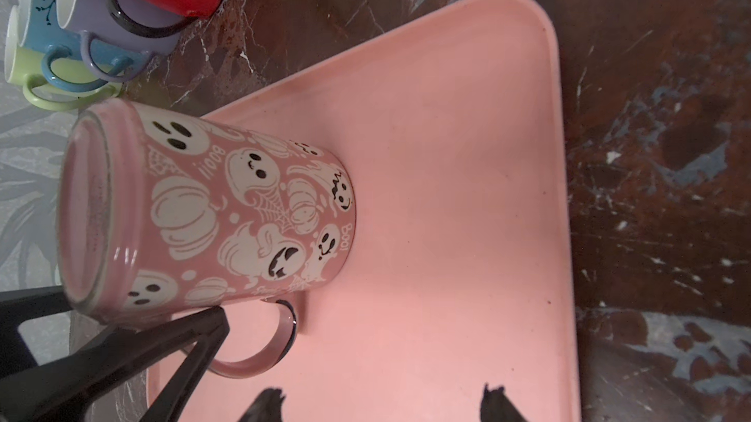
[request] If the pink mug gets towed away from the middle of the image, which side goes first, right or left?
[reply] left
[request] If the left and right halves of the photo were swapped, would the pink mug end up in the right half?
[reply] yes
